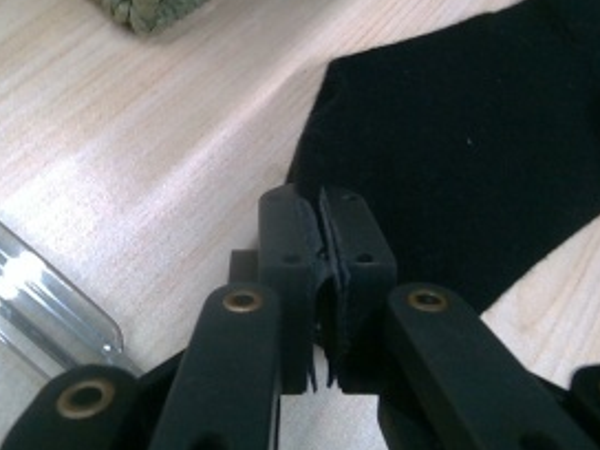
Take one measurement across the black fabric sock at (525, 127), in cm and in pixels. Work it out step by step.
True span ≈ 7.9 cm
Opposite edges: (461, 25), (586, 222)
Span in the image = √((586 − 461)² + (222 − 25)²) = 233 px
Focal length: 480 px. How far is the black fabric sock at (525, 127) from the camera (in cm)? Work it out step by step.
Distance = focal length × true span ÷ span in the image = 480 × 7.9 ÷ 233 = 16.3 cm
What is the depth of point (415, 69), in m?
0.152
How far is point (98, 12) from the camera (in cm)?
12.4
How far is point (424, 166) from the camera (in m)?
0.138
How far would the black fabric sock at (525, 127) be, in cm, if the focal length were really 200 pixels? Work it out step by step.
Distance = focal length × true span ÷ span in the image = 200 × 7.9 ÷ 233 = 6.8 cm
